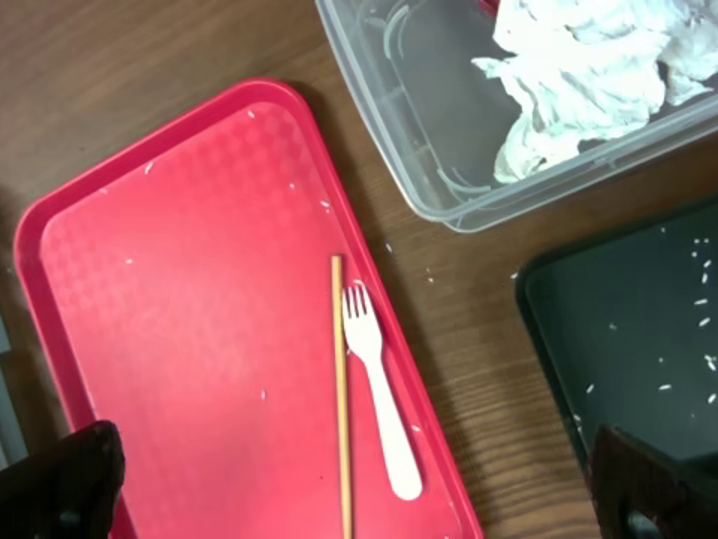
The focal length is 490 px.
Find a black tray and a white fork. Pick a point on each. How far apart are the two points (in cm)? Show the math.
Black tray: pixel (609, 291), depth ~ 32.1 cm
White fork: pixel (364, 336), depth ~ 35.2 cm
Difference across the image ~ 16.6 cm
Depth difference = 35.2 - 32.1 = 3.1 cm
Straight-line distance = sqrt(difference across the image**2 + depth difference**2) = sqrt(16.6**2 + 3.1**2) = 16.9 cm
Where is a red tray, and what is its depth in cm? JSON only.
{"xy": [177, 246], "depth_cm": 40.0}
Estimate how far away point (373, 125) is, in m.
0.26
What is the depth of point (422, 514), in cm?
35.1
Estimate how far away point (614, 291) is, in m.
0.32
